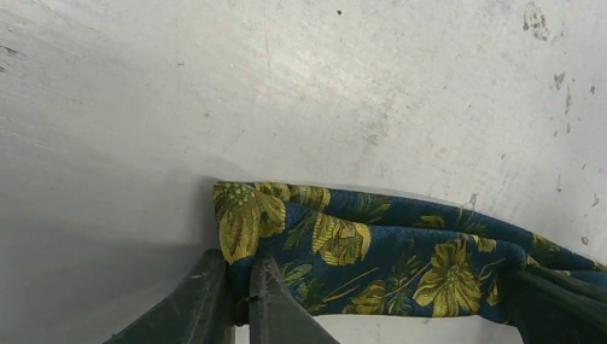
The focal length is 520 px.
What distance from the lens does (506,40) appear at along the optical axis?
21.2 cm

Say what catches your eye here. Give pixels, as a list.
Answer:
- tie (379, 257)

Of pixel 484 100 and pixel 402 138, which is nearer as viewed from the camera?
pixel 402 138

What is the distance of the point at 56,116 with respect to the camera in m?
0.12

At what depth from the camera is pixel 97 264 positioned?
132 mm

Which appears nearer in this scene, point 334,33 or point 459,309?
point 334,33

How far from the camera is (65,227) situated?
0.12m

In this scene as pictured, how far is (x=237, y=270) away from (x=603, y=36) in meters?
0.22

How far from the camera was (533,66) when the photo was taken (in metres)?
0.23

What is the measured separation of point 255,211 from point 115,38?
56 millimetres

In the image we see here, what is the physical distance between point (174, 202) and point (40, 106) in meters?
0.04

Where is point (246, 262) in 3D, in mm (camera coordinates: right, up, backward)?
(-15, -24, -135)

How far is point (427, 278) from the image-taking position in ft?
0.67

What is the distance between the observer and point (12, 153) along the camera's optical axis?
113mm

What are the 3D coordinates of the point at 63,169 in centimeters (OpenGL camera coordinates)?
(-5.7, 0.1, -12.0)

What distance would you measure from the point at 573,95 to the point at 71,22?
22.6 centimetres

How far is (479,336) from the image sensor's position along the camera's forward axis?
0.27 metres

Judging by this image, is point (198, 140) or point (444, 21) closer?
point (198, 140)
